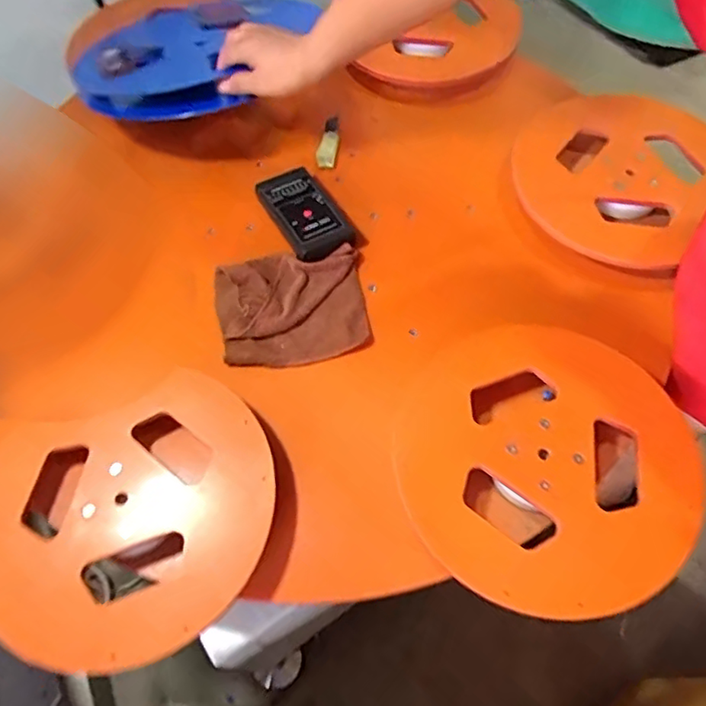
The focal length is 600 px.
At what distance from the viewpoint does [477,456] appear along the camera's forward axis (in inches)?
21.84

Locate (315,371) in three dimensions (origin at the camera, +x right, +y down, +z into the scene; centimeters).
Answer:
(-4.0, 2.0, 62.9)

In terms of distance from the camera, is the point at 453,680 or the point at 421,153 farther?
the point at 453,680

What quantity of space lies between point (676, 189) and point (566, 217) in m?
0.13

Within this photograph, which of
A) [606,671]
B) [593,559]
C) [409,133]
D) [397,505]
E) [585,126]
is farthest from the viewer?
[606,671]

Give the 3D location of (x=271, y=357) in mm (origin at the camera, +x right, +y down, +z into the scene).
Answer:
(-87, 4, 639)

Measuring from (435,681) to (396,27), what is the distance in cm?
94.8

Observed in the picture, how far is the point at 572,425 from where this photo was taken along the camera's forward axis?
0.57 meters

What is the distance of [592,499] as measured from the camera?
0.53m

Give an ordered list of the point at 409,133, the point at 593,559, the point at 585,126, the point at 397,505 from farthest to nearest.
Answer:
the point at 409,133
the point at 585,126
the point at 397,505
the point at 593,559

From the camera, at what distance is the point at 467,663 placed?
999 millimetres

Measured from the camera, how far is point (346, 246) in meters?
0.70

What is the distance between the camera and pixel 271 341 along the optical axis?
65.3cm

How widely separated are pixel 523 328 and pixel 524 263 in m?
0.14

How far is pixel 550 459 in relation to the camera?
55.2cm

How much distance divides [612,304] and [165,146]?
58.0 centimetres

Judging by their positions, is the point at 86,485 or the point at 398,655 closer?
the point at 86,485

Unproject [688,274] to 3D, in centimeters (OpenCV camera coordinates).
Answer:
(34.3, -8.0, 61.2)

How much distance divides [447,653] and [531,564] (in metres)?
0.60

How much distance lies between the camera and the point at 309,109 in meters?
0.81

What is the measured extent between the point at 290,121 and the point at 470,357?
0.43 m

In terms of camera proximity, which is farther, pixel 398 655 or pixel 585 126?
pixel 398 655

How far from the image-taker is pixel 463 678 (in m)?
0.99
